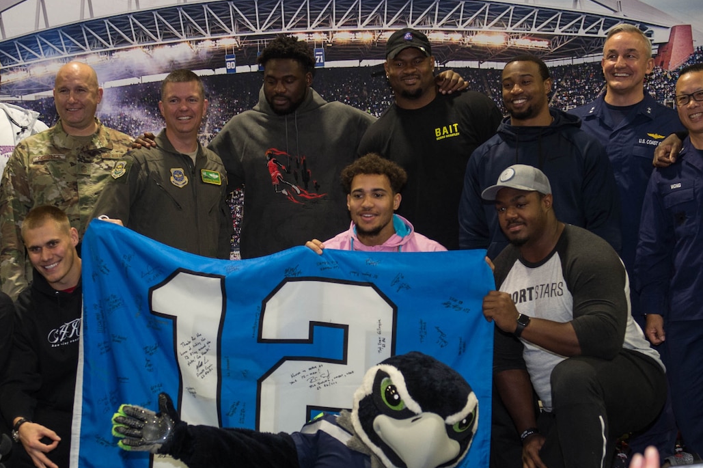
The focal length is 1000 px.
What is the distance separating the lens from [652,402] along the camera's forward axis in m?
4.04

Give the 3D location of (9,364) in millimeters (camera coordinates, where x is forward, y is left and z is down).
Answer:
(4136, 1462, 558)

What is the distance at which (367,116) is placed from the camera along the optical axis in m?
5.10

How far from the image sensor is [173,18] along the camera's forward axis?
19.1 ft

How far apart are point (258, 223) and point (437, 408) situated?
194 centimetres

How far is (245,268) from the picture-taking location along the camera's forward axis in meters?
4.17

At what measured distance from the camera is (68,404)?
4198 mm

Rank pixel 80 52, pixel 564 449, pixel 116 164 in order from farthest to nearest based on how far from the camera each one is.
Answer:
pixel 80 52 → pixel 116 164 → pixel 564 449

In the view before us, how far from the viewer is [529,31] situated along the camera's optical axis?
233 inches

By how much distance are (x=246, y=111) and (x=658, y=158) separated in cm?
199

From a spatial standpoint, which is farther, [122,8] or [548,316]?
[122,8]

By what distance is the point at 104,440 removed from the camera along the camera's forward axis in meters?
4.06

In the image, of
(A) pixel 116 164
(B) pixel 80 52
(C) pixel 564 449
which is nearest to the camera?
(C) pixel 564 449

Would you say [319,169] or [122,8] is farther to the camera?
[122,8]

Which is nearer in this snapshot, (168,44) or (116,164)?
(116,164)

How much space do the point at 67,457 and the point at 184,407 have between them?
57 centimetres

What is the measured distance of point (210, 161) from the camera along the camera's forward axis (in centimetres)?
481

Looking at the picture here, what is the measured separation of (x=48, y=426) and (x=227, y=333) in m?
0.88

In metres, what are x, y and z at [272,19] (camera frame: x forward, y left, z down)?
(5.90, 0.47, -1.27)

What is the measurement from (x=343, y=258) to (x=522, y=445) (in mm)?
1056

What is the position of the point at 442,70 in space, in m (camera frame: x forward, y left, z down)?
(5.53, -0.49, -0.89)

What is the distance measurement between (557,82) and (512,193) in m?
2.15

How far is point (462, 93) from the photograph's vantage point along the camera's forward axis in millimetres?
5056
